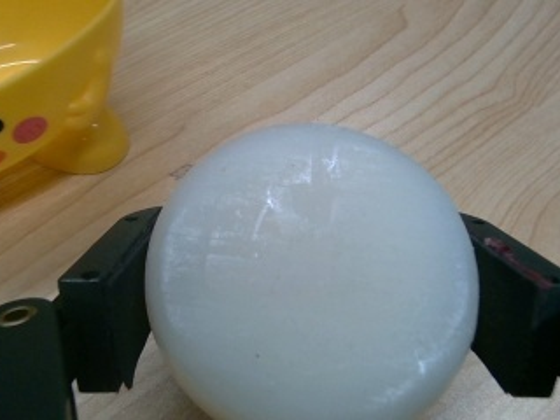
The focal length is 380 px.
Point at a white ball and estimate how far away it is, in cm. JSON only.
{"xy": [314, 268], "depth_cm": 6.7}
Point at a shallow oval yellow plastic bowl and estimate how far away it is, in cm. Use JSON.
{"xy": [2, 63], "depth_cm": 13.8}
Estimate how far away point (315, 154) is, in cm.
7.5
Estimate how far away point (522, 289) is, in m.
0.067
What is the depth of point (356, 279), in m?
0.066
